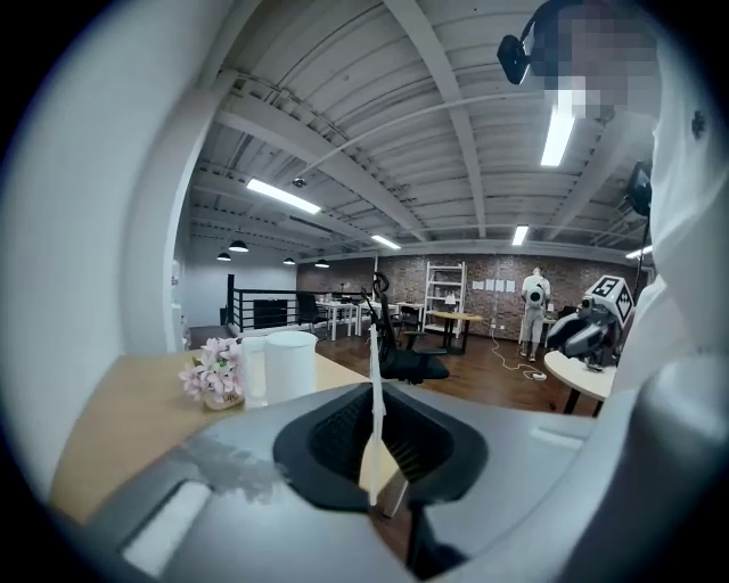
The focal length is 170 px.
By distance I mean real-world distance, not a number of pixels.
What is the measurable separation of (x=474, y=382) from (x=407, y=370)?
1.351 metres

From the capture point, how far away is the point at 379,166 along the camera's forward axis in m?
2.100

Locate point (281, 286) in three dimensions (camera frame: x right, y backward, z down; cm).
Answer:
(-274.7, -519.4, -25.9)

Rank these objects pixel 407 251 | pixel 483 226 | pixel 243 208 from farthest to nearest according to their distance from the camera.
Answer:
pixel 407 251 → pixel 243 208 → pixel 483 226

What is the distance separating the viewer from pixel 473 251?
12.369 ft

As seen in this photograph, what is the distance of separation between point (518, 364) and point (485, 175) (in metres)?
2.919

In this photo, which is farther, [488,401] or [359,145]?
[359,145]

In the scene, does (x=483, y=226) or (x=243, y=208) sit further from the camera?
(x=243, y=208)

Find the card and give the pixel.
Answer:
[375, 399]

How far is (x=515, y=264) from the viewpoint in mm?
3262

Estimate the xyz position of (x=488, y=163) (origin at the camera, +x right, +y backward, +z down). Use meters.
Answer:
(1.506, -1.574, -1.641)

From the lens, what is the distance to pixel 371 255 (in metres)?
5.284

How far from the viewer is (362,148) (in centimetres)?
177.4

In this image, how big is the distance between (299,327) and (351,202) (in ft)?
9.561

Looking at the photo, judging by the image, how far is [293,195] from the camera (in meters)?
2.016

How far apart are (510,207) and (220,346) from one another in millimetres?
3890

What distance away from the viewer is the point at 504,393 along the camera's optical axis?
1.483 m

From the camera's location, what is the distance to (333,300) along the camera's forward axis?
360.8cm
